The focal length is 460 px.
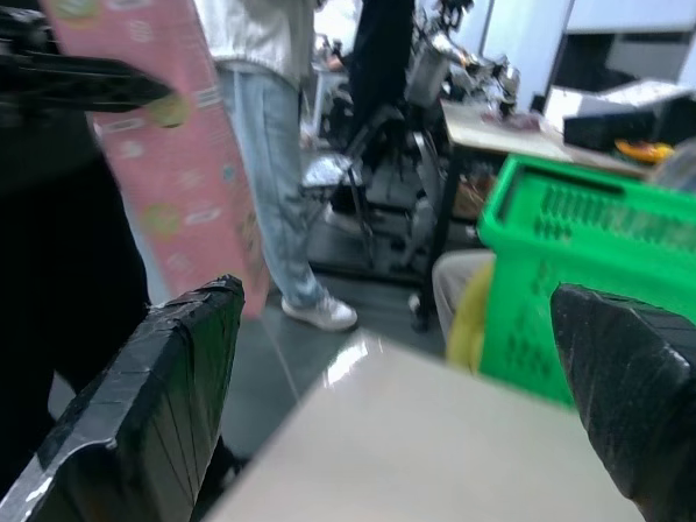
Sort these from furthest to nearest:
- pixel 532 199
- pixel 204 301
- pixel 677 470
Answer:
pixel 532 199
pixel 204 301
pixel 677 470

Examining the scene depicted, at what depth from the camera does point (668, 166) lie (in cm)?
104.5

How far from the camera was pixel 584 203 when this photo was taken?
0.655 meters

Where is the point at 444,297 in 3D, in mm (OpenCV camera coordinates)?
(274, 105, 1305)

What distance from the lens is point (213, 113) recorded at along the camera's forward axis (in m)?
0.356

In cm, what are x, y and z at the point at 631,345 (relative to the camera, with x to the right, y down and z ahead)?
(4.6, 1.4, 7.4)

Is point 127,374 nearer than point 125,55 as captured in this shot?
Yes

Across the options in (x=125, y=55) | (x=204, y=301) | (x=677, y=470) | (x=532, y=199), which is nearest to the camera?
(x=677, y=470)

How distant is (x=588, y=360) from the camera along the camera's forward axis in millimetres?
86

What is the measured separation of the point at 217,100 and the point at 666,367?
35.6 centimetres

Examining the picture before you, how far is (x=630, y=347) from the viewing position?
7.4 centimetres

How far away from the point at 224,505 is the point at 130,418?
28.7 cm

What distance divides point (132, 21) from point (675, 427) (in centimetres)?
33.2

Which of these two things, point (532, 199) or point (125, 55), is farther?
point (532, 199)

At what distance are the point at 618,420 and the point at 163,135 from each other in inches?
13.47

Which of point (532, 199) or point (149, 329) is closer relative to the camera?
point (149, 329)

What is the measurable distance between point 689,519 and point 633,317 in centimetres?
2.9

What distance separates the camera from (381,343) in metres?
0.487

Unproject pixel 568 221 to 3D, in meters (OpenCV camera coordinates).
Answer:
(0.325, -0.057, 0.669)

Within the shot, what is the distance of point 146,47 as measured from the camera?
292 mm

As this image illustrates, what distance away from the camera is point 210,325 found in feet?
0.271

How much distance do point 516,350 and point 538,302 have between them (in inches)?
2.64

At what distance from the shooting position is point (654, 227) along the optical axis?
621 mm
